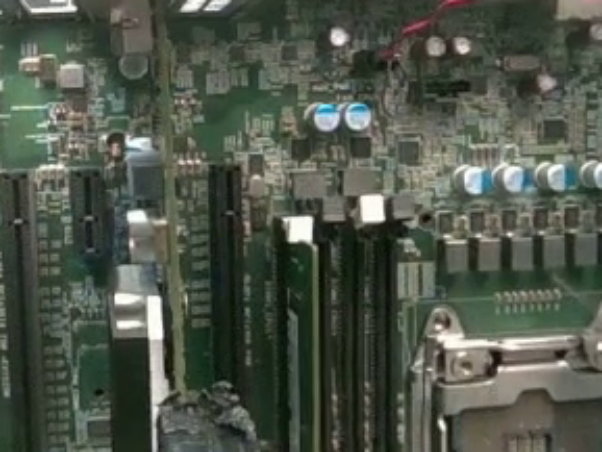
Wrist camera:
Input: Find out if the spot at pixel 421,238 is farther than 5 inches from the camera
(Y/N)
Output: Y
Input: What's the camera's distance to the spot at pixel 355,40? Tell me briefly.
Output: The depth of the spot at pixel 355,40 is 9.8 inches.
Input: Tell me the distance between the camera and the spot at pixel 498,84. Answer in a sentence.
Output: From the lens, the spot at pixel 498,84 is about 10.3 inches away.
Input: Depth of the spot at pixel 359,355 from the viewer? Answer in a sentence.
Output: Seen from the camera, the spot at pixel 359,355 lies at a depth of 10.2 inches.
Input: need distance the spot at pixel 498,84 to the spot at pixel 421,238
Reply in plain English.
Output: Straight-line distance, the spot at pixel 498,84 to the spot at pixel 421,238: 2.1 inches.
